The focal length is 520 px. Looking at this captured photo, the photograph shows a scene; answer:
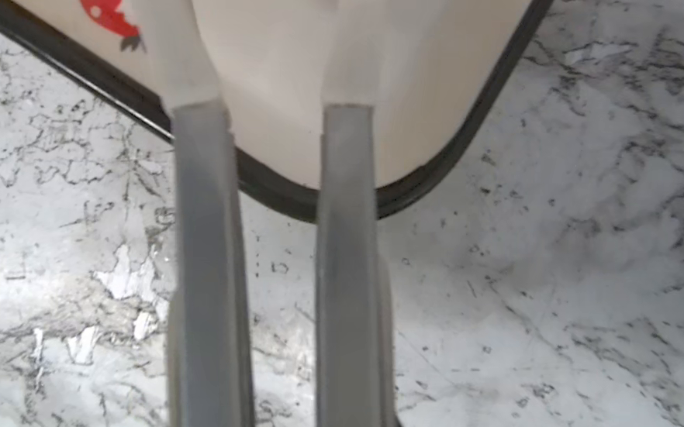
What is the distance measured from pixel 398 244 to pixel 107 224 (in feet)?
0.302

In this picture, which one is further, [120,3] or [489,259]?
[489,259]

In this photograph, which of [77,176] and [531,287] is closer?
[77,176]

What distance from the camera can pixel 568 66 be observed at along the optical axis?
17.4cm

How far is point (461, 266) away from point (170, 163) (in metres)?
0.099

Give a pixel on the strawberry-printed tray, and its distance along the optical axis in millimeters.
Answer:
(419, 9), 158 millimeters

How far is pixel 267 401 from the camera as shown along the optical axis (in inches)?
6.94

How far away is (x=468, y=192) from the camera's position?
176 millimetres

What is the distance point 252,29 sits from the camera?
0.495 feet

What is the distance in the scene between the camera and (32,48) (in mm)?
129

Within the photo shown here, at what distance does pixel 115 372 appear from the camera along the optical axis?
0.546ft

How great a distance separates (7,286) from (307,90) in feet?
0.354

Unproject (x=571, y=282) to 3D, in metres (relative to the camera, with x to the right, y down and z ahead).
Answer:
(0.075, 0.020, 0.187)

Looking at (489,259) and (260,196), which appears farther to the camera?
(489,259)

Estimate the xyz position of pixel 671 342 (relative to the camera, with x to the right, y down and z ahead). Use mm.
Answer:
(111, 39, 197)

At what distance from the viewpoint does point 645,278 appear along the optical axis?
19.1cm

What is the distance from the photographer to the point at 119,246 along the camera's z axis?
0.523ft

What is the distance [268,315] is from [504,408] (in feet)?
0.279
